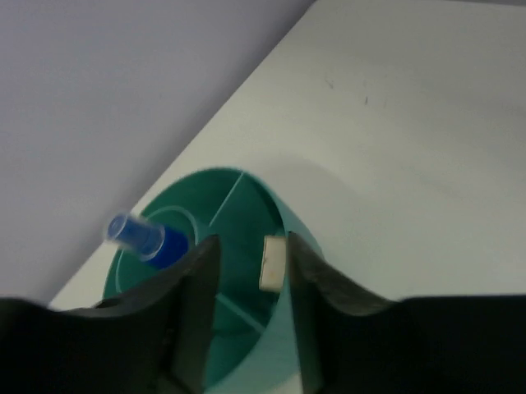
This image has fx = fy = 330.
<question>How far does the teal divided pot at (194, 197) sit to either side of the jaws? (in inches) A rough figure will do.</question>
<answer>2 inches left</answer>
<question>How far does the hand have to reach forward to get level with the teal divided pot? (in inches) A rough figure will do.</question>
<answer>3 inches</answer>
